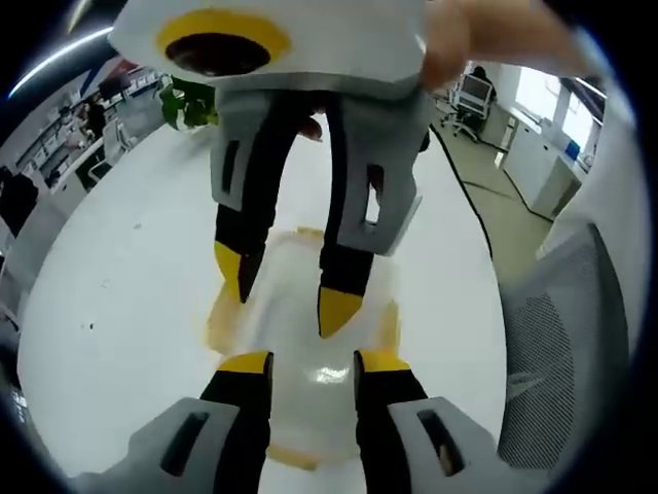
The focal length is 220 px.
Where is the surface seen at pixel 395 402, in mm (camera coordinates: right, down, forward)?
(25, 55, 62)

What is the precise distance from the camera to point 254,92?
70 mm

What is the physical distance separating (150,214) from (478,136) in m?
3.67

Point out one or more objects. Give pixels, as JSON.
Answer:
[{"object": "white desk", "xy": [123, 309]}, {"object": "clear container", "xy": [298, 340]}]

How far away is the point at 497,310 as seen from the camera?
8.20 inches

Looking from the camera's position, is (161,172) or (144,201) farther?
(161,172)

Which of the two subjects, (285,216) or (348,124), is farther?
(285,216)

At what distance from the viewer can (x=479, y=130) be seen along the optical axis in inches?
88.13

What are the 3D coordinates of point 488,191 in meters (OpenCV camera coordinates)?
(1.614, -0.571, 1.653)

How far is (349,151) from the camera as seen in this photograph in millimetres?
72

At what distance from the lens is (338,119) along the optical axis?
6.8 cm

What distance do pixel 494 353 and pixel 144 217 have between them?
24.32 inches

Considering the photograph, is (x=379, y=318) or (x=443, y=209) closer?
(x=379, y=318)

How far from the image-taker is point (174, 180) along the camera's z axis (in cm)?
39.3

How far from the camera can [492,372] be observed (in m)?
0.16

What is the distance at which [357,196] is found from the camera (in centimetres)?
8.0

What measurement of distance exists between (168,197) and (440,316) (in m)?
0.52

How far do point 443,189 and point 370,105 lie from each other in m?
0.35
